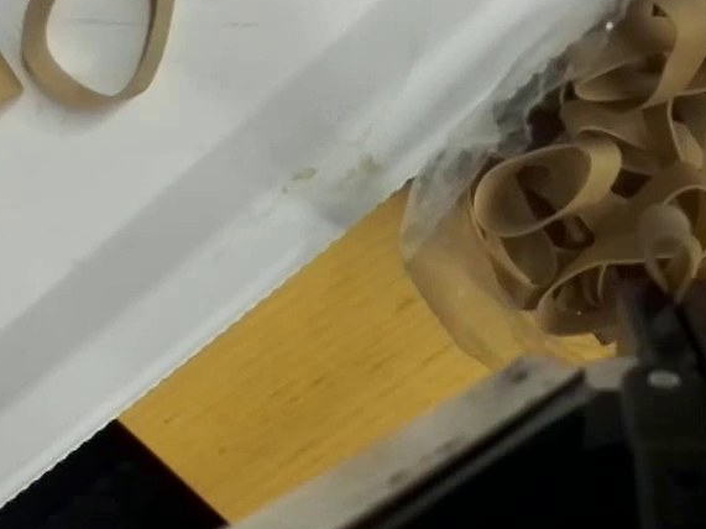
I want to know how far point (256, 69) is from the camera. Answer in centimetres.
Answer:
Roughly 26.7 cm.
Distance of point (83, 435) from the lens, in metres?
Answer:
Roughly 0.319 m.
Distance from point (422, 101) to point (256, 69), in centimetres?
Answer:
Looks like 4.8 cm.
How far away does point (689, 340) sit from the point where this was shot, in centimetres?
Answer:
Roughly 13.7 cm.
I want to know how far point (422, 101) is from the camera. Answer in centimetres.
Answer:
26.1 cm, roughly.
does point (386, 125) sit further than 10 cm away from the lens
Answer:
yes
